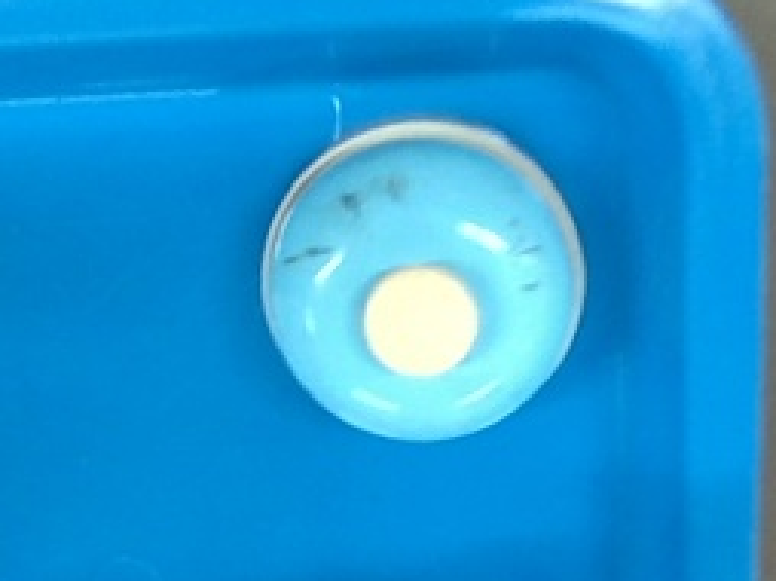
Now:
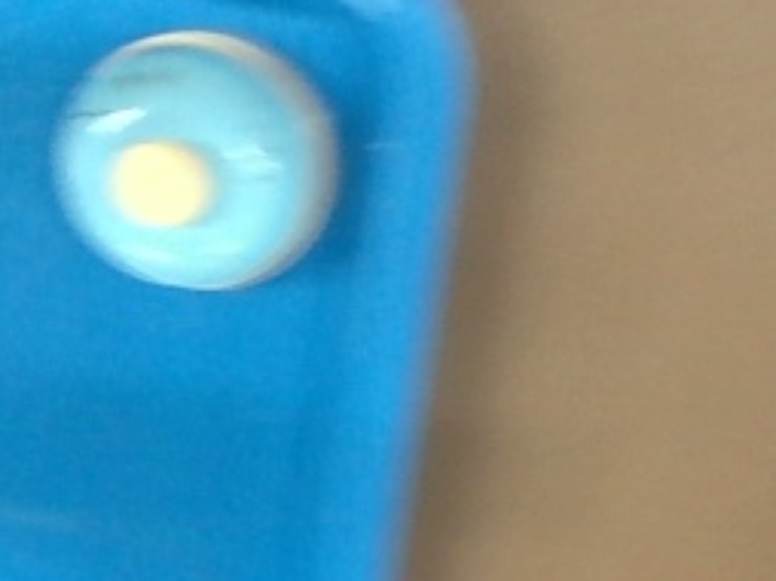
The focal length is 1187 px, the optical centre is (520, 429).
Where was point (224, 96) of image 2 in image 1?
[467, 193]
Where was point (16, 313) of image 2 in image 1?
[223, 514]
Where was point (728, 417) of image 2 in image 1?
out of view
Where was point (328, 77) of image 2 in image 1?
[553, 141]
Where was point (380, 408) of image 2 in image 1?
[718, 525]
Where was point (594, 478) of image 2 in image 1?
out of view
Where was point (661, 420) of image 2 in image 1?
out of view
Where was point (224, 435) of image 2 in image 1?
out of view
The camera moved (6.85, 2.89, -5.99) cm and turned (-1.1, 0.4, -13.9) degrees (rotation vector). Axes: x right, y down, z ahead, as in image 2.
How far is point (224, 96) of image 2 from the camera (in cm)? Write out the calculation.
Same point in image 1: (467, 193)
Lens distortion: small
Corrected for the turn = (467, 193) rotated by (1.1, -0.4, 13.9) degrees = (520, 163)
Shift in x = 520 - 224 = 296 px
Pixels from centre = 520 - 520 = 0 px
Depth = (focal length * move right - pixels from centre * move ahead) / shift = (1187 * 6.85 - 0 * (-5.99)) / 296 = (8130.95 - 0) / 296 = 8130.95 / 296 = 27.5 cm
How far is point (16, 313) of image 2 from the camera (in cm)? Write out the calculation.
Same point in image 1: (223, 514)
Lens distortion: small
Corrected for the turn = (223, 514) rotated by (1.1, -0.4, 13.9) degrees = (205, 417)
Shift in x = 205 - 16 = 189 px
Pixels from centre = 205 - 520 = -315 px
Depth = (focal length * move right - pixels from centre * move ahead) / shift = (1187 * 6.85 - (-315) * (-5.99)) / 189 = (8130.95 - 1886.85) / 189 = 6244.1 / 189 = 33.0 cm
